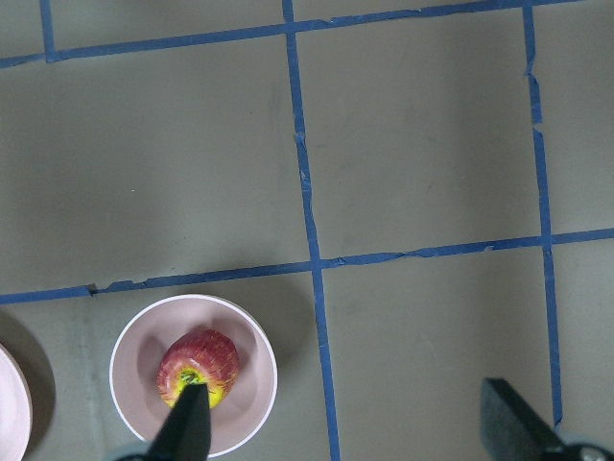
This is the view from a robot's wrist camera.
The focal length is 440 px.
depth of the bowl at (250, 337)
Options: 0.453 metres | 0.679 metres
0.453 metres
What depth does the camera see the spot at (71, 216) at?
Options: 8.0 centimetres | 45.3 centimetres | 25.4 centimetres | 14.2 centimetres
45.3 centimetres
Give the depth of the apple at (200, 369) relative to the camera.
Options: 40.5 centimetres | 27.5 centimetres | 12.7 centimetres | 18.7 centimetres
40.5 centimetres
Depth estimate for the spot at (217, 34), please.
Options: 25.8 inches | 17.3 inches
17.3 inches
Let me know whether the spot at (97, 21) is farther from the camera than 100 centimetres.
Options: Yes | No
No
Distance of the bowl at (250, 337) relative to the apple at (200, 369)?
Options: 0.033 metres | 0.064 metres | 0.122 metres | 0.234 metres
0.064 metres
